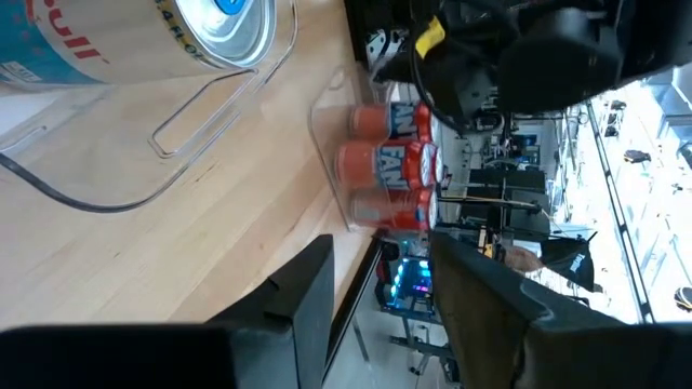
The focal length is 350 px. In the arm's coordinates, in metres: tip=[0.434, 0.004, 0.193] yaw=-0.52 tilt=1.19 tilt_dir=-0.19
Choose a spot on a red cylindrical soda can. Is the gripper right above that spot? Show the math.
Red cylindrical soda can: pixel (395, 120)
Going straight down, the gripper lands at: (20, 221)
Offset right in the image ≈ 0.382 m
Offset up in the image ≈ 0.101 m
Image right, in the arm's axes = (cos(yaw), sin(yaw)) = (cos(-0.52), sin(-0.52)) = (0.868, -0.497)
Image up, in the arm's axes = (-sin(yaw), cos(yaw)) = (0.497, 0.868)
Move = offset right * image right + offset up * image up = 0.382 * (0.868, -0.497) + 0.101 * (0.497, 0.868) = (0.382, -0.102) m
Goal = tip + move = (0.434, 0.004) + (0.382, -0.102) = (0.816, -0.098) m
Distance to move = sqrt(0.382^2 + (-0.102)^2) = 0.395 m
Lined up (within 0.02 m)? 0.395 >= 0.02, so no
